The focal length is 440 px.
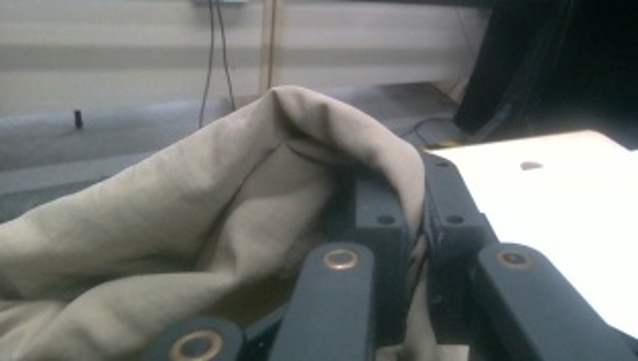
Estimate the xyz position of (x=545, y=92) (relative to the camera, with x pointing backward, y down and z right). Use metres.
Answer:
(-1.559, -0.330, 0.845)

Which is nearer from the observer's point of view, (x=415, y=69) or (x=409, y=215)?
(x=409, y=215)

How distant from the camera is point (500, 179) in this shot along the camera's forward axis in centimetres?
57.3

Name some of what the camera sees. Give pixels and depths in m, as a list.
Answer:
- cloth (133,244): 0.109 m

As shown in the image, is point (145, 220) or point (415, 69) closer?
point (145, 220)

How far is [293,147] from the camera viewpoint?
0.355 ft

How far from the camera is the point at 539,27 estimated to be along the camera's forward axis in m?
1.466

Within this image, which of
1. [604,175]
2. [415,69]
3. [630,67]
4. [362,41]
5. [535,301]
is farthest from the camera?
[415,69]

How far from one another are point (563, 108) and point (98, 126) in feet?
5.623

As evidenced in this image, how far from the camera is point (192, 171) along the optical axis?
4.21 inches

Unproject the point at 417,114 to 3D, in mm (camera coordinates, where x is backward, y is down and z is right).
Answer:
(-2082, -319, 477)

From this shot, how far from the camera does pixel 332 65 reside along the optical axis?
1.647 meters

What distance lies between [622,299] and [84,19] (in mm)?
1358

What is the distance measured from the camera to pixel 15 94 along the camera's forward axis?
128.3 cm

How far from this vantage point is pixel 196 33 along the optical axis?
1.353 meters

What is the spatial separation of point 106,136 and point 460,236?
175.7 cm

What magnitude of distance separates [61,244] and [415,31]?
5.707ft

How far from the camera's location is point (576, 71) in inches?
57.96
